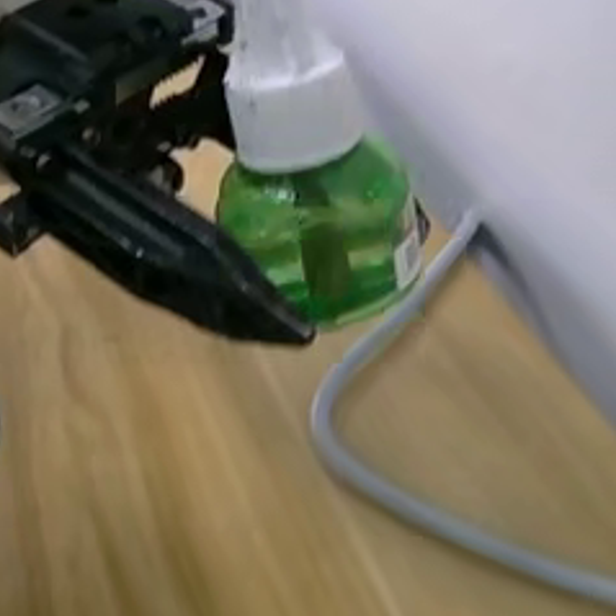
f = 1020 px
Prompt: Estimate where the bottle is relative to the camera in 3D, returning x, y, z in mm with axes x forward, y left, z up.
Response: (213, -11, 25)

